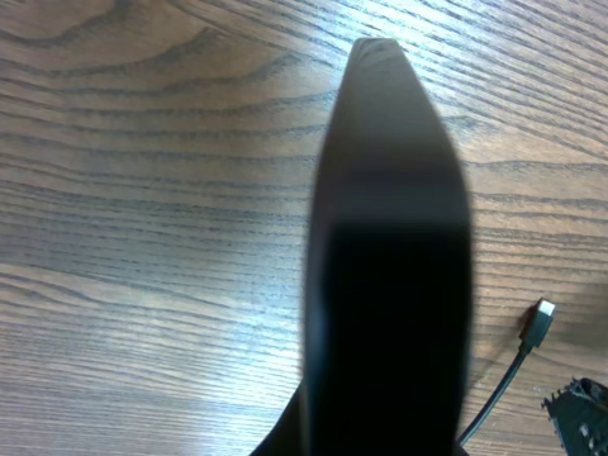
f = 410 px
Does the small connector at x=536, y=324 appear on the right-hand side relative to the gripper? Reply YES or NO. YES.
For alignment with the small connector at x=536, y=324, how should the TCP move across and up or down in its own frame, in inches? 4.3 inches to the right and 3.3 inches down.
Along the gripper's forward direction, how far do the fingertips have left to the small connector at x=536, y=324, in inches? 4.7 inches.
